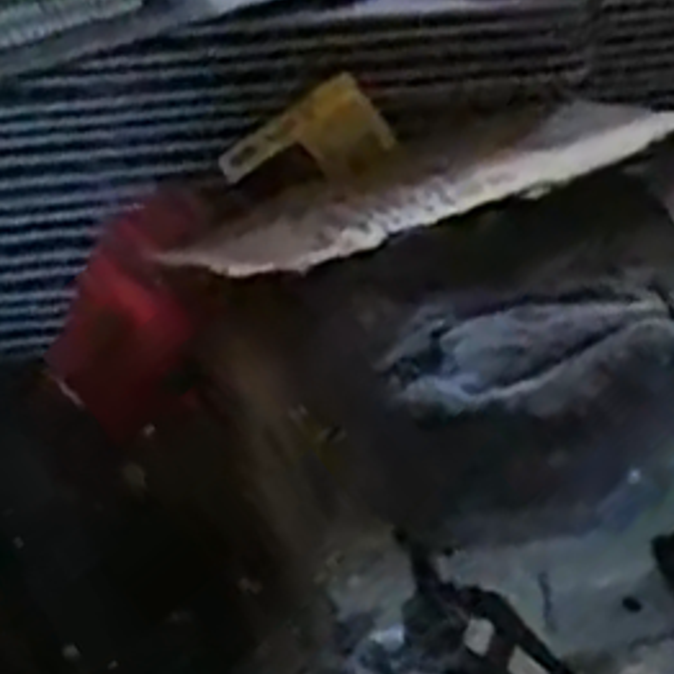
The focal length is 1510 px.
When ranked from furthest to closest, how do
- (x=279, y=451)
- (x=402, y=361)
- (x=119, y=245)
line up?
(x=119, y=245) → (x=279, y=451) → (x=402, y=361)

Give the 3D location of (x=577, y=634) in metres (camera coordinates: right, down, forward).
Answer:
(0.135, 0.167, 0.876)

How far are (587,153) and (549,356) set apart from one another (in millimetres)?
152

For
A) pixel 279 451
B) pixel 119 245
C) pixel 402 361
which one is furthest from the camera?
pixel 119 245

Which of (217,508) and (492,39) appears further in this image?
(492,39)

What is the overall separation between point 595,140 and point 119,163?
27.1cm

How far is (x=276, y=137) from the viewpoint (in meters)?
0.839

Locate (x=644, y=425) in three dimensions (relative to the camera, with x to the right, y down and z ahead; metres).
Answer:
(0.148, 0.043, 0.750)

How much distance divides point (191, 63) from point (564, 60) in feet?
0.814

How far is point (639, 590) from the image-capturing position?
0.889 m

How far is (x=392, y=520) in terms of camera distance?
0.821 metres

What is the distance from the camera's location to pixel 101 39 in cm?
81.1

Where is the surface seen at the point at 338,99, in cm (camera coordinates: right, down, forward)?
(0.1, -13.6, 86.7)

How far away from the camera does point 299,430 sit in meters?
0.816

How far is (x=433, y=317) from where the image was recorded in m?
0.747

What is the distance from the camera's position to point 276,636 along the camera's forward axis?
0.834 metres

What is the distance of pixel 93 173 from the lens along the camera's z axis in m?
0.874

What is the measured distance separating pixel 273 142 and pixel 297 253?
0.341 feet

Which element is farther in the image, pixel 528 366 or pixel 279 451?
pixel 279 451

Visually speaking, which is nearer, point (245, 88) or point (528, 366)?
point (528, 366)

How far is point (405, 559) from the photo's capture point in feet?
2.715

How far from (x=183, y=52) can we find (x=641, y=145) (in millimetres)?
256

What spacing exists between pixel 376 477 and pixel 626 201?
19.7 cm
